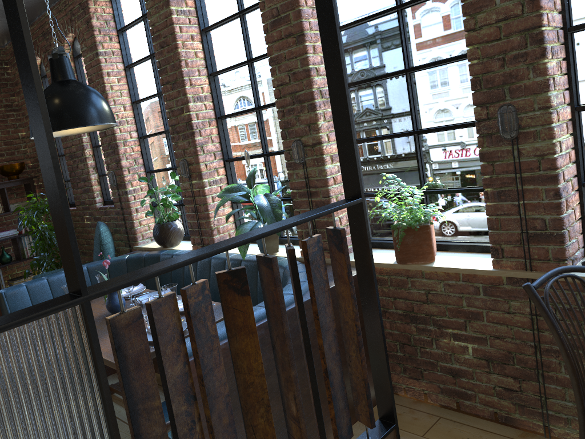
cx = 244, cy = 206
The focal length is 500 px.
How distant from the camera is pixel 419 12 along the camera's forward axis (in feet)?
8.79

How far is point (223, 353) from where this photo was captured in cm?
215

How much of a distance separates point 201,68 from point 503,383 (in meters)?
2.91

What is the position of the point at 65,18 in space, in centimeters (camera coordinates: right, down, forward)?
(-177, -185, 497)

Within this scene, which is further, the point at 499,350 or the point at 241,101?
the point at 241,101

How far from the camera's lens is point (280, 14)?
299cm

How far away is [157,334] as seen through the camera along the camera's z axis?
33.5 inches

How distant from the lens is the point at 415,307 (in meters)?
2.74

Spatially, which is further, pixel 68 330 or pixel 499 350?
pixel 499 350

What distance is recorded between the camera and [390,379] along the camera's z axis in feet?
4.21

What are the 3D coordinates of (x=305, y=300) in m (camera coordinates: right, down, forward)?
(0.30, 0.47, 2.51)

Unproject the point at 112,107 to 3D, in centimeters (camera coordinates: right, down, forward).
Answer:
(-124, -93, 474)

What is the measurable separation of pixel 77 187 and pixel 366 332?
4.85 m

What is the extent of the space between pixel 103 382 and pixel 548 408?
2.35 metres

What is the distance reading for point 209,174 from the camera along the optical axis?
3.95 meters

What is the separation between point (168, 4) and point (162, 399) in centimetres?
284

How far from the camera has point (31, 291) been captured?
3.99 metres

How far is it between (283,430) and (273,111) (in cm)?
212

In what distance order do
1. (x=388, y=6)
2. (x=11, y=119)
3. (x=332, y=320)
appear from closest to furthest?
(x=332, y=320)
(x=388, y=6)
(x=11, y=119)

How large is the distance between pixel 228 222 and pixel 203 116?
862 mm

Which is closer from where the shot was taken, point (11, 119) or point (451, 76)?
point (451, 76)

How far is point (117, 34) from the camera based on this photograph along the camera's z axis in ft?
15.7

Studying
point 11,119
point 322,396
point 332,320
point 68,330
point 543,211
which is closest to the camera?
point 68,330
